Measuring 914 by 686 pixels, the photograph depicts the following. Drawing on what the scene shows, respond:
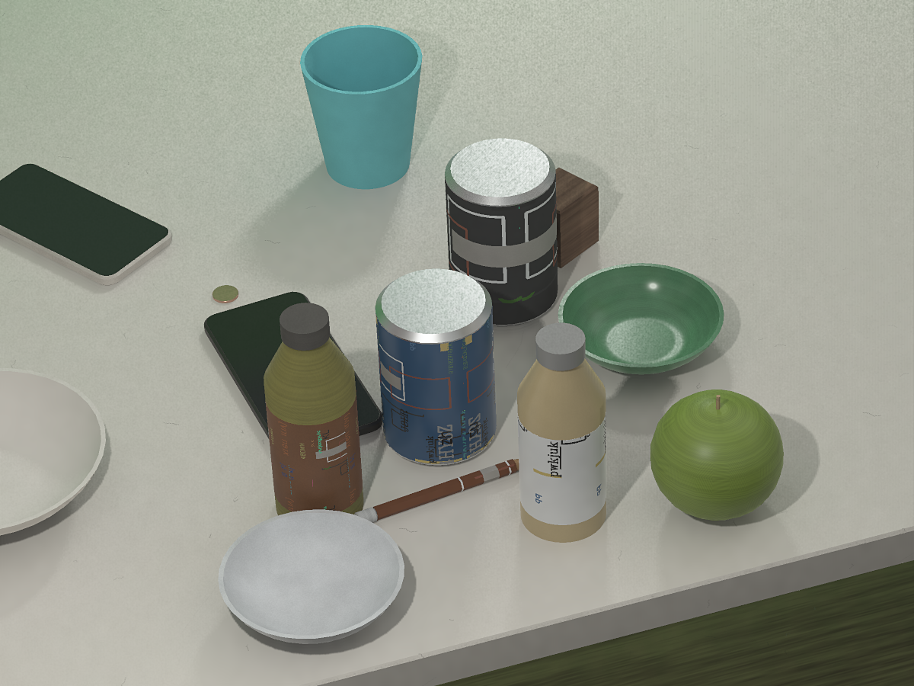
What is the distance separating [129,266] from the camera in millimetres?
2164

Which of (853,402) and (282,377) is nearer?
(282,377)

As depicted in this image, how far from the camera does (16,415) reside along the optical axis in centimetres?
203.7

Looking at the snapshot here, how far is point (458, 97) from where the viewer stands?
232.0 centimetres

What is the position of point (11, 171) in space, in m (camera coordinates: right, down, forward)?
(-0.326, -0.126, 2.268)

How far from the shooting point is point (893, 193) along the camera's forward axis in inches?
87.03

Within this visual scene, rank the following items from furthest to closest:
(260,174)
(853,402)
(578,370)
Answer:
1. (260,174)
2. (853,402)
3. (578,370)

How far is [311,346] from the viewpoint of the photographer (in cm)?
187.7

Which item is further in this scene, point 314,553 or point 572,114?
point 572,114

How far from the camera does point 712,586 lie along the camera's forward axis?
191.5 centimetres

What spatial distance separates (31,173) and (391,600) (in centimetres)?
54.4

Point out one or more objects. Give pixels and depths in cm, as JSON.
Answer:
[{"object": "coin", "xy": [225, 294], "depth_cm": 214.4}]

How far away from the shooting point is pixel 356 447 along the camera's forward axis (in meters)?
1.935

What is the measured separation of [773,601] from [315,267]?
107.6cm

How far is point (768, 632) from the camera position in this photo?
3.075m

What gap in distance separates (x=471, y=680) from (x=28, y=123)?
0.939 m

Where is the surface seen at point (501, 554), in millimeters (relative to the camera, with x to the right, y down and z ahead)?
(28, 132, 1936)

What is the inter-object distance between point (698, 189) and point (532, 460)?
0.384 meters
